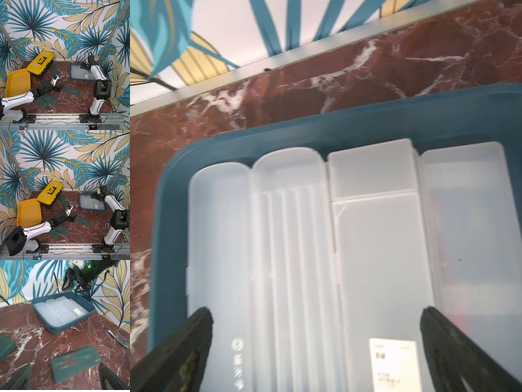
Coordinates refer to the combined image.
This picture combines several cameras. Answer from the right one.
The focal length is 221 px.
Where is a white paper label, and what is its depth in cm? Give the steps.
Pixel: (394, 362)
Opposite edges: (371, 367), (418, 362)
Span in the image = √((418 − 371)² + (367 − 362)²) = 47 px
Physical span ≈ 3.4 cm
Distance from the camera = focal length × physical span / span in the image = 221 × 3.4 / 47 = 16.0 cm
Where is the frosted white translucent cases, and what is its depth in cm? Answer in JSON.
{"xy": [376, 254], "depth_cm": 17.9}
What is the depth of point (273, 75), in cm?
29.4
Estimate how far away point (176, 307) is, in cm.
21.2
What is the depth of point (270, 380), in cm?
18.8
